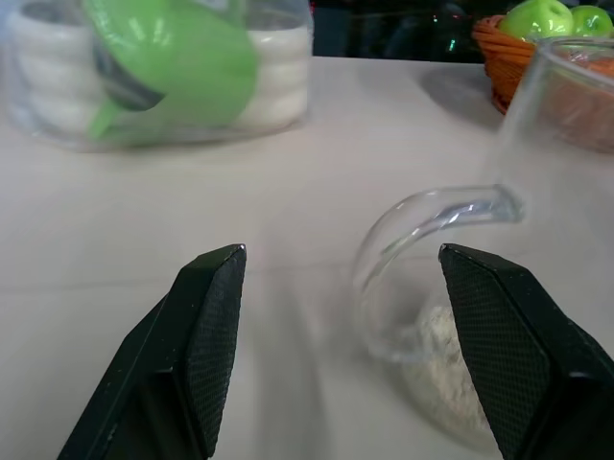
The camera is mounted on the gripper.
Operator: Need depth of the surface at <197, 109> from the camera. (Unit: inches) Use a full sentence.
Robot: The surface at <197, 109> is at a depth of 8.7 inches.
Operator: What's the range from the camera to the surface at <138, 20>? (Unit: inches) Use a full sentence.
Robot: The camera sees the surface at <138, 20> at a depth of 7.1 inches.
Operator: Compared with the surface at <170, 117>, is the surface at <38, 116> closer to the camera?
Robot: No
Operator: please estimate depth for the surface at <410, 399>
(Unit: inches) Use a full sentence.
Robot: In camera coordinates, the surface at <410, 399> has a depth of 5.6 inches.
Operator: Where along the depth axis is the surface at <197, 177>, counting from the camera? (Unit: inches) Use a full sentence.
Robot: From the lens, the surface at <197, 177> is about 9.5 inches away.
